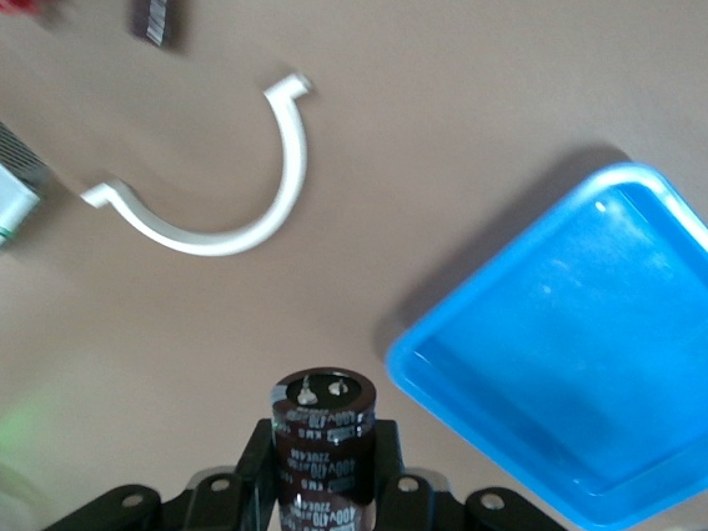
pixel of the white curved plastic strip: (261, 228)
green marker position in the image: No green marker in this image
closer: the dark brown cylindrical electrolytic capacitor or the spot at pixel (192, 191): dark brown cylindrical electrolytic capacitor
